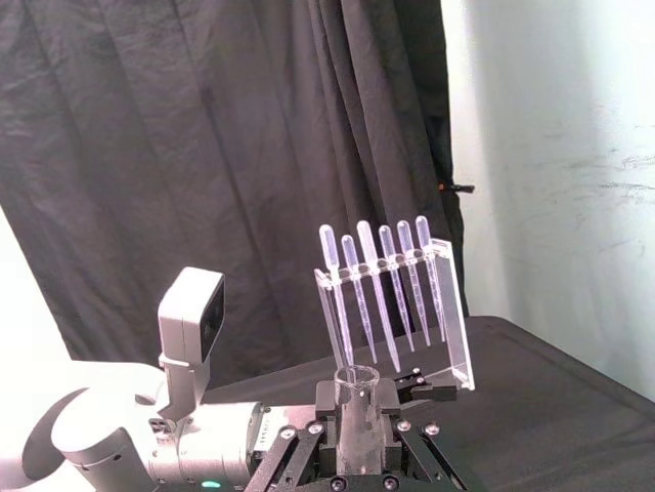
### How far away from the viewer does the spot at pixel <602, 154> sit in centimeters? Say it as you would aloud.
seventy-three centimetres

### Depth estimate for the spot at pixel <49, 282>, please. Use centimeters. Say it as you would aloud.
one hundred twenty-four centimetres

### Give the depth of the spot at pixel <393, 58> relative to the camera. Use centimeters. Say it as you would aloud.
seventy-seven centimetres

